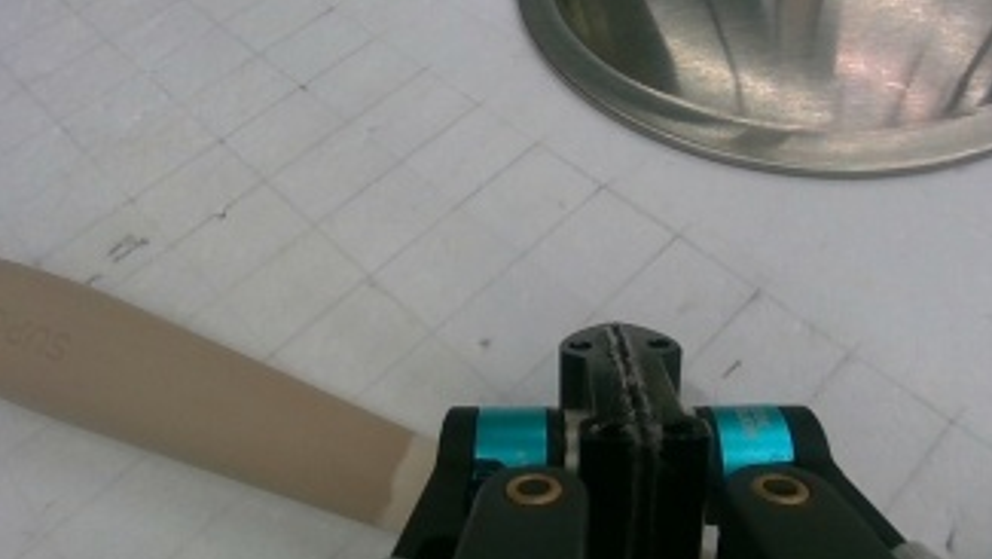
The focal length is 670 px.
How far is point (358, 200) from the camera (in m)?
0.142
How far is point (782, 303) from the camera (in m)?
0.122
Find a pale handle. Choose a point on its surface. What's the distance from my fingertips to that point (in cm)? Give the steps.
Where the fingertips would meet: pixel (598, 398), depth ~ 11.2 cm
Pale handle: pixel (25, 334), depth ~ 11.2 cm
Forward = object depth - fingertip depth = 11.2 - 11.2 = 0.0 cm
Right of the fingertips ~ -9.8 cm
Down from the fingertips ~ -1.1 cm
Total distance = sqrt(forward**2 + right**2 + down**2) = sqrt(0.0**2 + (-9.8)**2 + (-1.1)**2) = 9.9 cm
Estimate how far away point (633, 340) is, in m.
0.089
